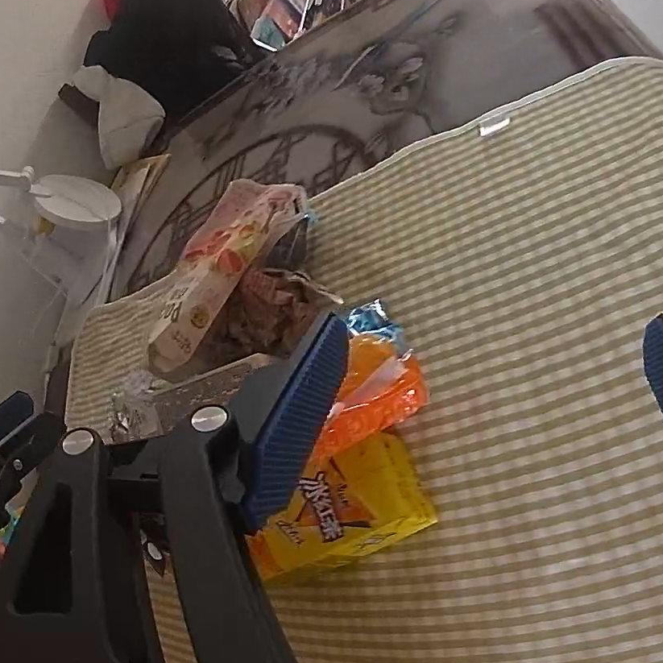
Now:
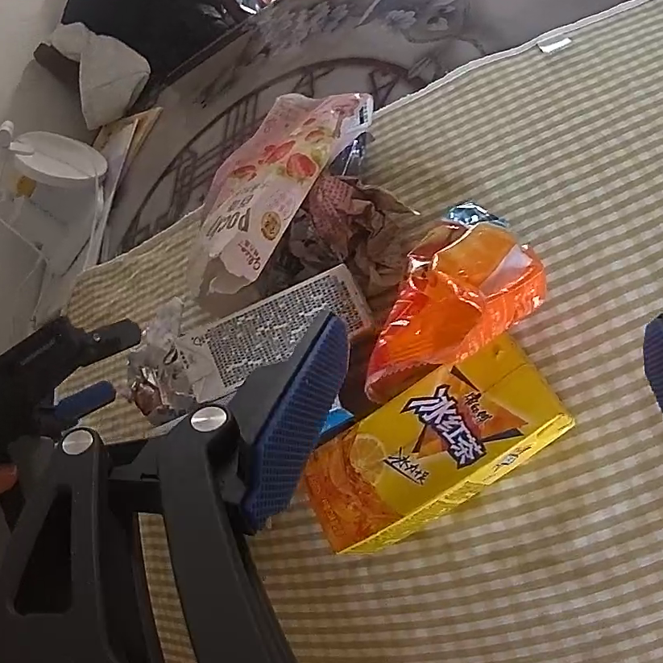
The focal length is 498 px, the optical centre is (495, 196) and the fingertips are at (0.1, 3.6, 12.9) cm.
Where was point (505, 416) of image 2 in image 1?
[361, 508]
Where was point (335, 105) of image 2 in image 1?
[271, 197]
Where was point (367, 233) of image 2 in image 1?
[291, 320]
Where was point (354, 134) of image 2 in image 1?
[289, 224]
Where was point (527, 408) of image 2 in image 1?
[377, 506]
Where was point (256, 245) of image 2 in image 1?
[186, 333]
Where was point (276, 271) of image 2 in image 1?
[223, 343]
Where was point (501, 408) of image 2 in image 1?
[359, 501]
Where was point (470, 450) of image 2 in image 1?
[333, 530]
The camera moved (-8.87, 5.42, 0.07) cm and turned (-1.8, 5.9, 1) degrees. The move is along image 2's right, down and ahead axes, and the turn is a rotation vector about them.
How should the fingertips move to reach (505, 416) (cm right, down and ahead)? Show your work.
Match in image 1: (361, 508)
Lens distortion: too large to triangulate
Depth by eye ≈ 20.0 cm
Right of the camera ≈ 0.4 cm
Down from the camera ≈ 9.5 cm
From the fingertips = (right, down, depth) - fingertips = (0.4, 9.5, 20.0) - (0.1, 3.6, 12.9) = (0.3, 5.9, 7.1) cm
Would the fingertips close on that exact spot? no
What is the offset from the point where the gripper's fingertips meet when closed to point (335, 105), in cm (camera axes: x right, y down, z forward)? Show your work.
Match in image 1: (271, 197)
Lens distortion: too large to triangulate
Depth by eye ≈ 31.5 cm
Right of the camera ≈ -10.6 cm
Down from the camera ≈ -6.1 cm
From the fingertips = (right, down, depth) - fingertips = (-10.6, -6.1, 31.5) - (0.1, 3.6, 12.9) = (-10.7, -9.7, 18.6) cm
Would the fingertips close on that exact spot? no
